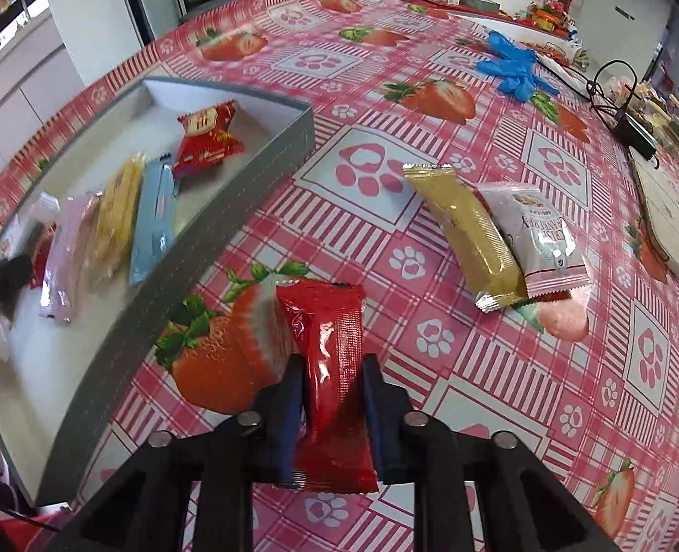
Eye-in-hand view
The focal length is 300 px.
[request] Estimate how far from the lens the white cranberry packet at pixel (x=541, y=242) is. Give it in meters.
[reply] 0.133 m
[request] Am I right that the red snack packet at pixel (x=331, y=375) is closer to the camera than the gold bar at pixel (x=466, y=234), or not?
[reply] yep
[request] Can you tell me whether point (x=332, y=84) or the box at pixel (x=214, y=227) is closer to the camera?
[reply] the box at pixel (x=214, y=227)
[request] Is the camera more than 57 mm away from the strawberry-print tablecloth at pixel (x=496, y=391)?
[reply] yep
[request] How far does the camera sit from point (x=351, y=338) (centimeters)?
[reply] 11.4 cm
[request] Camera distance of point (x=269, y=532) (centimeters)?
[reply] 9.2 cm
